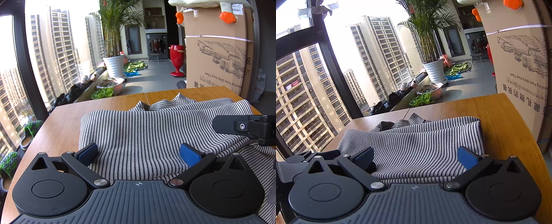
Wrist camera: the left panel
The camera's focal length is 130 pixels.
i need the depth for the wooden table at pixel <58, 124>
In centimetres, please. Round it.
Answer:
25 centimetres.
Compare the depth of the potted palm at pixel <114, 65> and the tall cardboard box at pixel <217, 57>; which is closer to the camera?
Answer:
The tall cardboard box is the nearer one.
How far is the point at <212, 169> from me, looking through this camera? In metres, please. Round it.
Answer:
It's roughly 0.08 metres from the lens.
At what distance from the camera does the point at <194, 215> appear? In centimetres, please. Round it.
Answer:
The depth is 4 centimetres.
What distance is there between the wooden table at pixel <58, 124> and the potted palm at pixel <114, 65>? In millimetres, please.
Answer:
Roughly 1674 millimetres in a straight line.
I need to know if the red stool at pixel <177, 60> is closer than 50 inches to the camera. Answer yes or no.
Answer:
No
